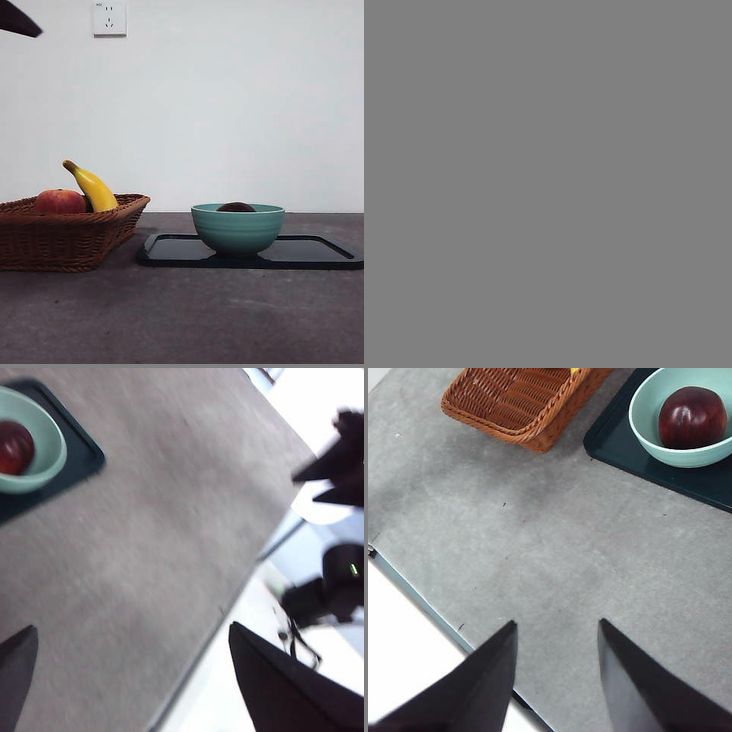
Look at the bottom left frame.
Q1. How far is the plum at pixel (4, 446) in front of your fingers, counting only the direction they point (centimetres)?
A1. Estimated 26.0cm.

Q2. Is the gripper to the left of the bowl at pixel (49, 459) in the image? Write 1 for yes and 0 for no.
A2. 0

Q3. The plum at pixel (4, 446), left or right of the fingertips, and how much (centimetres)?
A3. 13.3cm left to line up with the plum at pixel (4, 446).

